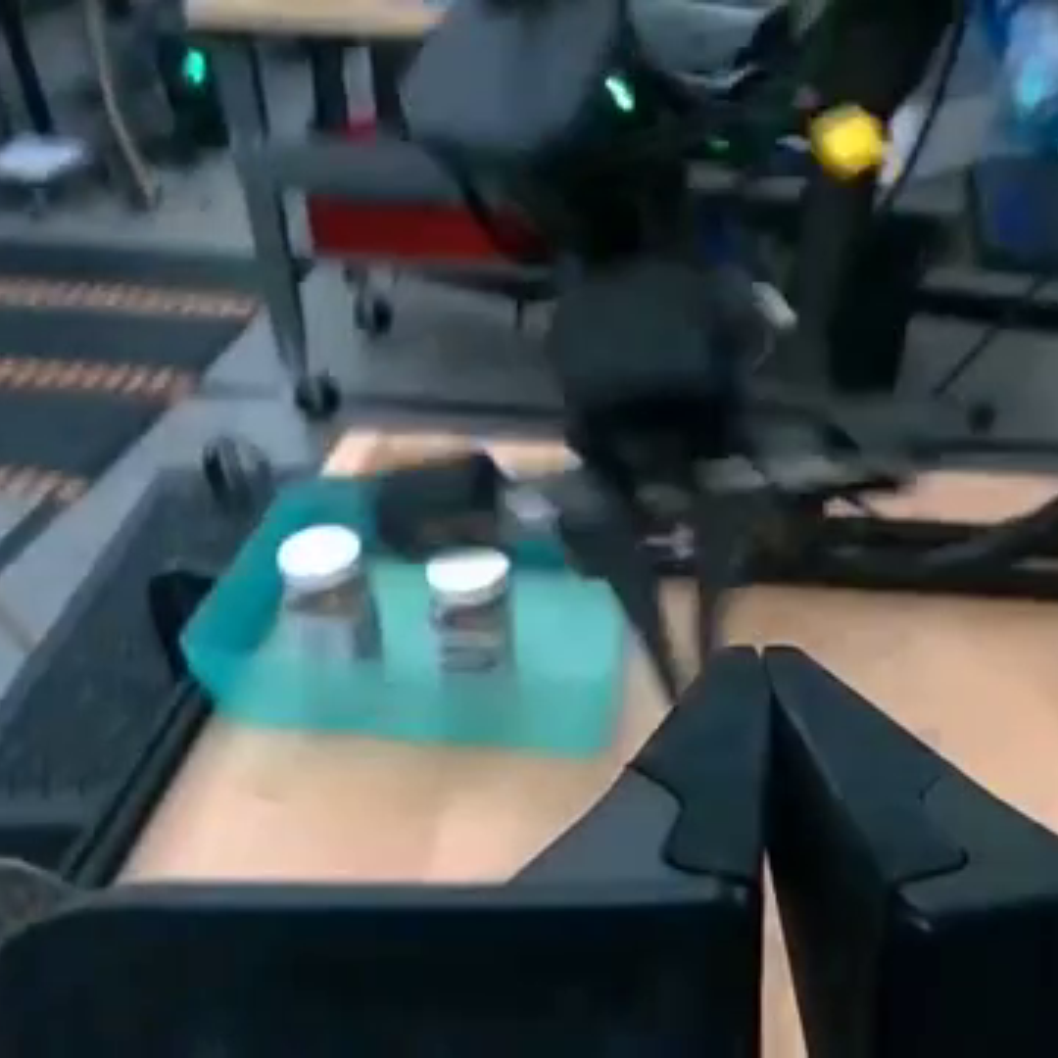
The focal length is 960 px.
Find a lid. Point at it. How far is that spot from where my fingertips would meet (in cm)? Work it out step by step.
Where the fingertips would meet: pixel (754, 705), depth ≈ 11.0 cm
Lid: pixel (321, 553), depth ≈ 54.7 cm
Ahead = object depth - fingertip depth = 54.7 - 11.0 = 43.7 cm
Right of the fingertips ≈ -20.8 cm
Down from the fingertips ≈ -1.0 cm
Total distance = √(ahead² + right² + down²) = √(43.7² + (-20.8)² + (-1.0)²) = 48.4 cm
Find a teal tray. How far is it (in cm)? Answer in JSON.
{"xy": [536, 706], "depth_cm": 55.8}
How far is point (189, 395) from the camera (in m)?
2.606
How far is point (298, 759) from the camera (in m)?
0.564
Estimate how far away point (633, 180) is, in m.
0.287
